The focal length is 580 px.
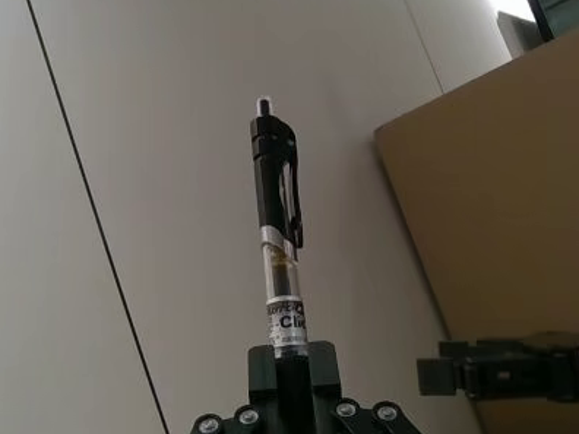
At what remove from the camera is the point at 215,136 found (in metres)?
0.76

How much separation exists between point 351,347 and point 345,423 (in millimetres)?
713

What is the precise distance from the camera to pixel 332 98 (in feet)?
3.22

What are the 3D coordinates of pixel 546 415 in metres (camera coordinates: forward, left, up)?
(0.961, -0.410, -0.316)

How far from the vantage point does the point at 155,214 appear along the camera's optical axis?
658 mm

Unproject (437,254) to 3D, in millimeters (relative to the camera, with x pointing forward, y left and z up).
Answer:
(1002, -253, -63)

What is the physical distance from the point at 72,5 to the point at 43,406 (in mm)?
432

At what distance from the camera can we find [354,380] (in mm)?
831

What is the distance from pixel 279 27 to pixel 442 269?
493 mm

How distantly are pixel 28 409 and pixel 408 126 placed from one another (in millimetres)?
717

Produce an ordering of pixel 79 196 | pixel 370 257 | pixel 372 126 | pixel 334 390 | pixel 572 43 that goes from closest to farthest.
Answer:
pixel 334 390, pixel 79 196, pixel 572 43, pixel 370 257, pixel 372 126

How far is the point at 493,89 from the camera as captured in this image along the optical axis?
0.88m

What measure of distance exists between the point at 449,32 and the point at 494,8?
440 millimetres

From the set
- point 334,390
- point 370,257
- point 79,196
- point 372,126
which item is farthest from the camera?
point 372,126

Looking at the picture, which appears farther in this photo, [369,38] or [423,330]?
[369,38]

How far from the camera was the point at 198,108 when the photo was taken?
0.74 metres

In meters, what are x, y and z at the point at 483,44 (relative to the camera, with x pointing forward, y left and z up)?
(1.576, -0.536, 0.478)

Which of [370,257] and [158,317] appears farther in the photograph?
[370,257]

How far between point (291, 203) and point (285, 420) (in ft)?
0.21

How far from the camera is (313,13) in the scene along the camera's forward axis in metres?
1.01

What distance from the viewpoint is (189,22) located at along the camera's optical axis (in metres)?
0.77

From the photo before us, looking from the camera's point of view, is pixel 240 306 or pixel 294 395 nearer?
pixel 294 395

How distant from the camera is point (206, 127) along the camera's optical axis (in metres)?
0.75
